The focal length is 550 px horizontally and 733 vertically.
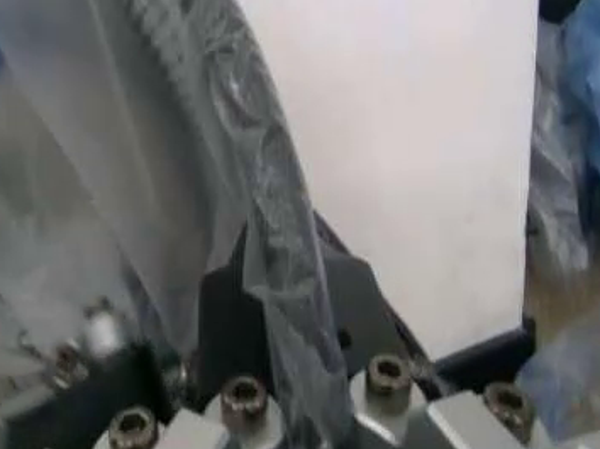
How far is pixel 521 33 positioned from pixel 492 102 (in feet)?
0.149

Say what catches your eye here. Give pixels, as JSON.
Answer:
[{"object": "bag", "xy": [263, 226]}]

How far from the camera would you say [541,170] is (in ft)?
2.325

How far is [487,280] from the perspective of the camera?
21.48 inches

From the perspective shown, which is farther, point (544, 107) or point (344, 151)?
point (544, 107)

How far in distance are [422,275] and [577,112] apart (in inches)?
12.74

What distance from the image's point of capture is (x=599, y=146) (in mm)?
700

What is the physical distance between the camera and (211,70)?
0.327ft

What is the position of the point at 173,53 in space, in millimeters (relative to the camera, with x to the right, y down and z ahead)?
(-27, -27, 113)

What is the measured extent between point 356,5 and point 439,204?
156 mm

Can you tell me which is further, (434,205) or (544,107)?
(544,107)

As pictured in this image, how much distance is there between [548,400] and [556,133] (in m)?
0.288

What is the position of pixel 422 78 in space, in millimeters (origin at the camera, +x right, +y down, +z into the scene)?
(95, -86, 457)

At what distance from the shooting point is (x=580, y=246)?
703 mm

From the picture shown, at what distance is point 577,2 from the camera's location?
0.769 meters

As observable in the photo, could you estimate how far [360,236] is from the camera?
481mm

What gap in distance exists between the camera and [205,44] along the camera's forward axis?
9.9 centimetres
